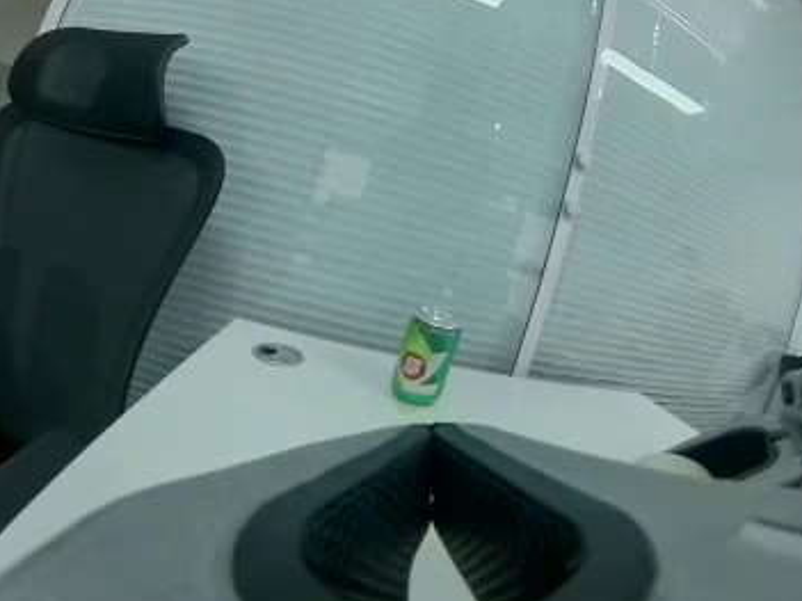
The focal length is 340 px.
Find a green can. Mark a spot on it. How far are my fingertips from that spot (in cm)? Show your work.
Where the fingertips would meet: pixel (458, 422), depth ~ 11.0 cm
Green can: pixel (430, 339), depth ~ 38.7 cm
Forward = object depth - fingertip depth = 38.7 - 11.0 = 27.7 cm
Right of the fingertips ~ -1.2 cm
Down from the fingertips ~ 3.3 cm
Distance = sqrt(forward**2 + right**2 + down**2) = sqrt(27.7**2 + (-1.2)**2 + 3.3**2) = 27.9 cm
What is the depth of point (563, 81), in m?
0.60
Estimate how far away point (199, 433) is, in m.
0.23
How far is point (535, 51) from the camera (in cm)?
58.5
